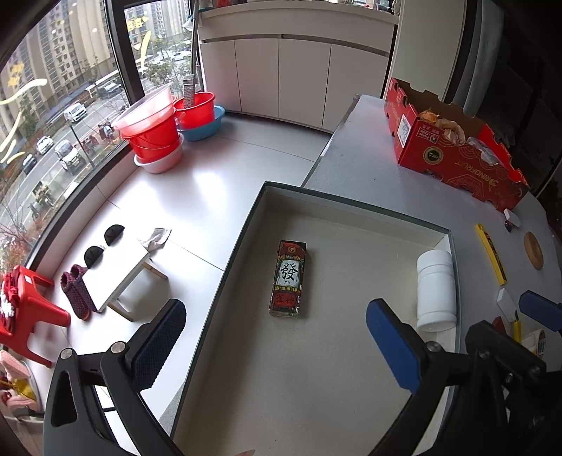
What's the distance between pixel (256, 348) and pixel (109, 134)? Answer in cm. Round it. Format: JSON
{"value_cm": 145}
the camera and pixel (109, 134) less than 40 centimetres apart? Format: JSON
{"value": false}
depth of pixel (272, 326)
Answer in cm. Round it. Format: JSON
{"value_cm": 16}
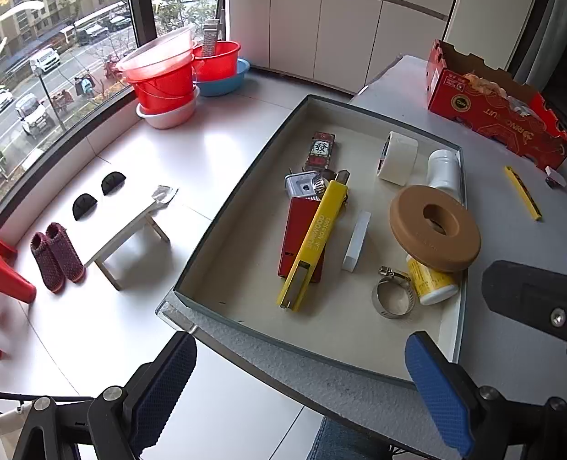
What's the distance between pixel (262, 277) and pixel (220, 420)? Answer in cm. Round it. Format: JSON
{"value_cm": 59}
the camera and pixel (220, 420) less than 100 centimetres apart? Format: JSON
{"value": true}
depth of pixel (422, 224)
Answer in cm. Round it. Format: JSON
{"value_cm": 19}
